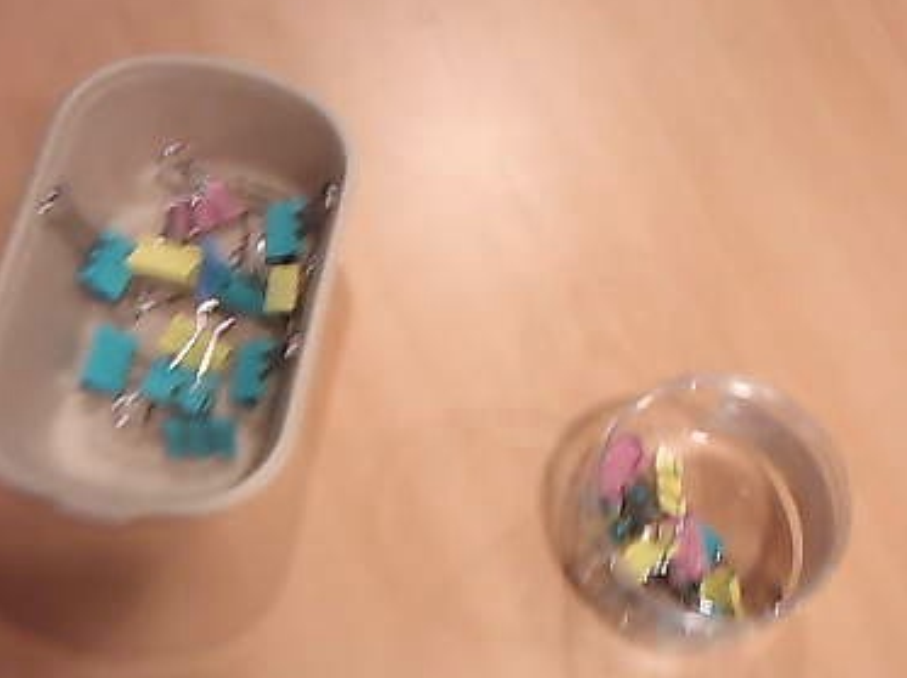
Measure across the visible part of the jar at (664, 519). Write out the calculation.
True size ~ 12.2 cm
Edges: (558, 552), (835, 467)
Apparent size = sqrt((835 - 558)**2 + (552 - 467)**2) = 290 px
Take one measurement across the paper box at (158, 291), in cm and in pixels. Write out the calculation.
True size ~ 11.5 cm
Edges: (5, 252), (320, 333)
Apparent size = sqrt((320 - 5)**2 + (333 - 252)**2) = 325 px
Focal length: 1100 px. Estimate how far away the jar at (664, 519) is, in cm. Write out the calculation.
Distance = focal length * true size / apparent size = 1100 * 12.2 / 290 = 46.3 cm
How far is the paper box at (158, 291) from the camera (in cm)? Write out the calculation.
Distance = focal length * true size / apparent size = 1100 * 11.5 / 325 = 38.9 cm
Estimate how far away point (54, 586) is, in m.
0.418
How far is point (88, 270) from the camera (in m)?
0.440
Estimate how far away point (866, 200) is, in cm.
53.4
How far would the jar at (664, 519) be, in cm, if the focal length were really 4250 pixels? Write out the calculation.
Distance = focal length * true size / apparent size = 4250 * 12.2 / 290 = 178.8 cm
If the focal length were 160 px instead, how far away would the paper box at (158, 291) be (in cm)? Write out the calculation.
Distance = focal length * true size / apparent size = 160 * 11.5 / 325 = 5.7 cm
